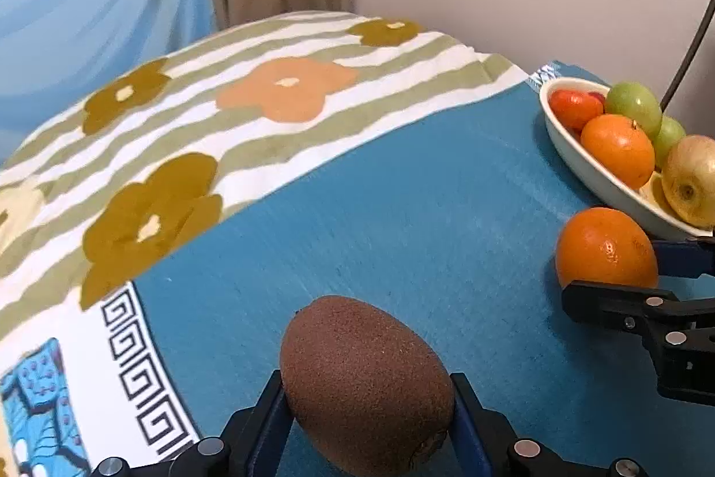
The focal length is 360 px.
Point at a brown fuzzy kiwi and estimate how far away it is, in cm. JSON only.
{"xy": [371, 395], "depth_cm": 9.1}
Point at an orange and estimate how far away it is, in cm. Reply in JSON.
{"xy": [601, 244], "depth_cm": 13.2}
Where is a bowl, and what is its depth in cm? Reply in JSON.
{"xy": [646, 205], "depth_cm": 16.3}
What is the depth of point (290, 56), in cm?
68.3
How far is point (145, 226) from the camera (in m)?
0.432
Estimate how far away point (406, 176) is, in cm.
21.3
